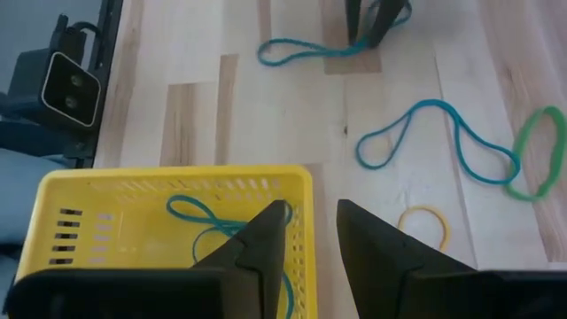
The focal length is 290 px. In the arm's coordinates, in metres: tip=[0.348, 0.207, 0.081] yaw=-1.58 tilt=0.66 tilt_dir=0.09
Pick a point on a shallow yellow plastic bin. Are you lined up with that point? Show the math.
Shallow yellow plastic bin: pixel (122, 234)
Where the gripper would land if lowered vertically: (311, 220)
Gap right in the picture ~ -0.131 m
Gap up in the picture ~ -0.004 m
Picture right, in the arm's axes = (cos(yaw), sin(yaw)) = (cos(-1.58), sin(-1.58)) = (-0.009, -1.000)
Picture up, in the arm's axes = (-sin(yaw), cos(yaw)) = (1.000, -0.009)
Move = gap right * picture right + gap up * picture up = -0.131 * (-0.009, -1.000) + (-0.004) * (1.000, -0.009) = (-0.003, 0.131) m
Goal = tip + move = (0.348, 0.207) + (-0.003, 0.131) = (0.345, 0.338) m
Distance to move = sqrt((-0.003)**2 + 0.131**2) = 0.131 m
Lined up (within 0.02 m)? 0.131 >= 0.02, so no
